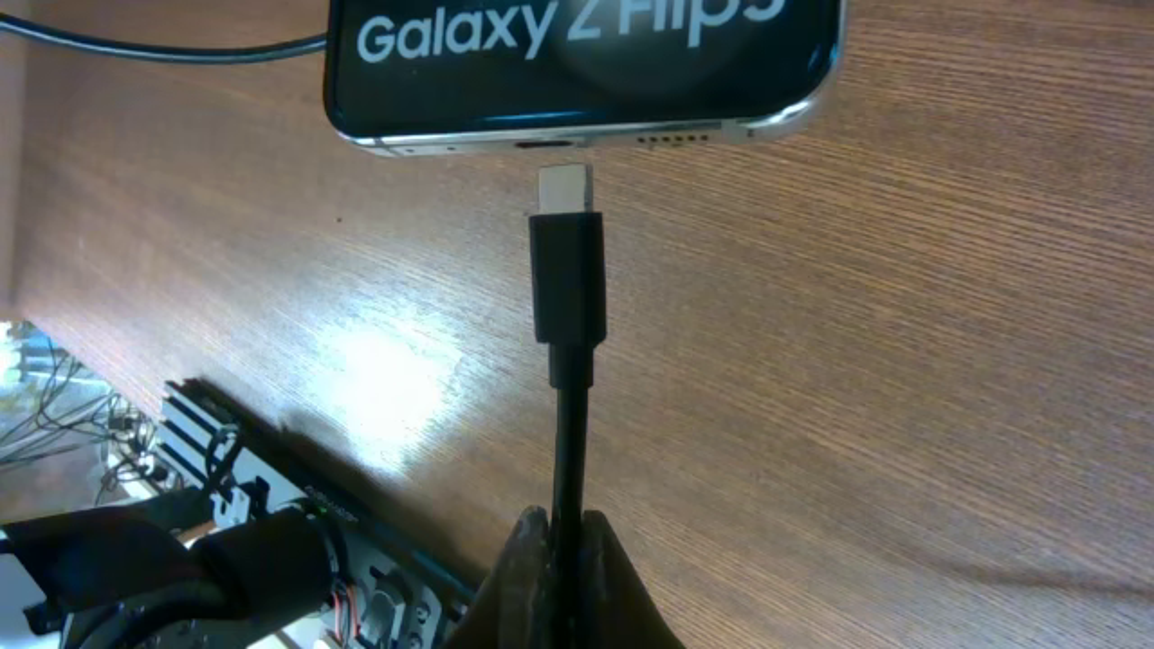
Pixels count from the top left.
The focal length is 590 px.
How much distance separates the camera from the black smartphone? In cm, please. 7.8cm
